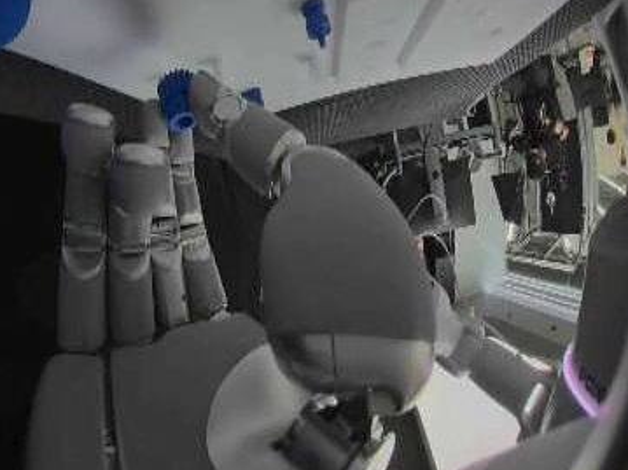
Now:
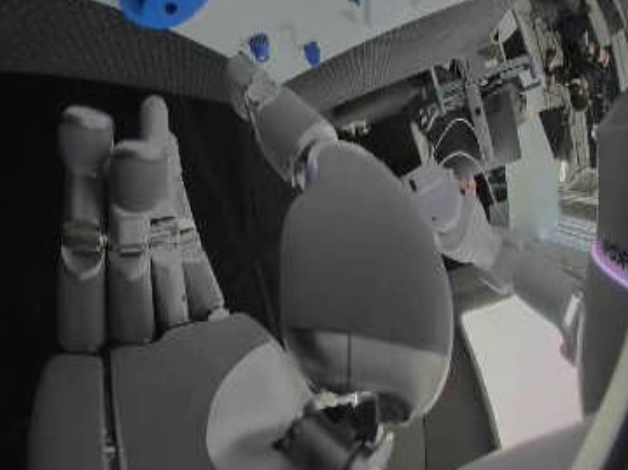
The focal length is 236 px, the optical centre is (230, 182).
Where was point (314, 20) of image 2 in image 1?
[255, 59]
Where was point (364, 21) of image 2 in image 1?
[330, 72]
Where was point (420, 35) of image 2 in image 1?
[393, 99]
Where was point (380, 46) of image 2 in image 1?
[344, 104]
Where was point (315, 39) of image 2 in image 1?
[258, 85]
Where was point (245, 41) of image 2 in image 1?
[147, 76]
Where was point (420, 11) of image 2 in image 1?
[403, 71]
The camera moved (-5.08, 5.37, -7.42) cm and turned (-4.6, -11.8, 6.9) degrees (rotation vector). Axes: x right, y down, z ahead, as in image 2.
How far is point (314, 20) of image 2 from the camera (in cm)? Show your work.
Match in image 1: (255, 59)
Lens distortion: too large to triangulate
Depth by eye ≈ 22.3 cm
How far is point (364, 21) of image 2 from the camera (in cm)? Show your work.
Match in image 1: (330, 72)
Lens distortion: too large to triangulate
Depth by eye ≈ 24.2 cm
